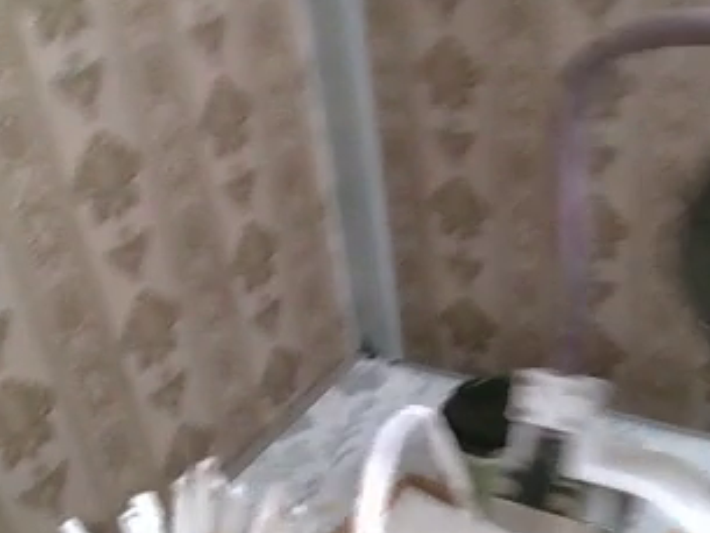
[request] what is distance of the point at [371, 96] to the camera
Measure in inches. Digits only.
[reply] 36.2
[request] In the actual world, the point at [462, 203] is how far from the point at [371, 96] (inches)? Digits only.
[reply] 5.4
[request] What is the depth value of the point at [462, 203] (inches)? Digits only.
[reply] 36.0
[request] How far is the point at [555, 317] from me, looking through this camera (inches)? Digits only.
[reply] 35.9
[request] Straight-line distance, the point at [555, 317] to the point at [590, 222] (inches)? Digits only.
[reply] 4.6
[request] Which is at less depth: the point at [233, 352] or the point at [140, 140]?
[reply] point at [140, 140]
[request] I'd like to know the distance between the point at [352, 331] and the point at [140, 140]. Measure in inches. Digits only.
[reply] 15.1
